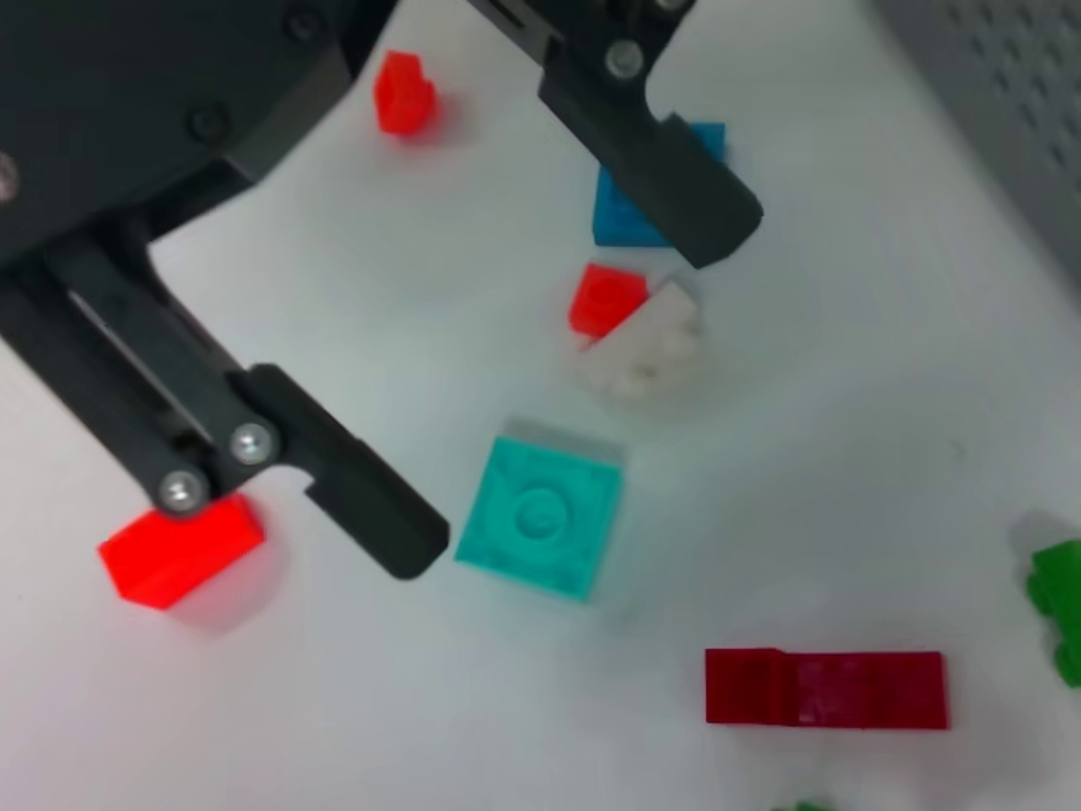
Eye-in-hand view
Set the gripper width for the blue block at (x=543, y=516): how wide is it?
3.2 centimeters
Could you tell me how far apart the dark red block at (x=774, y=688) and the small red block at (x=162, y=556) really are?
14.3 centimeters
Estimate the actual length of the dark red block at (x=774, y=688).
4.8 centimeters
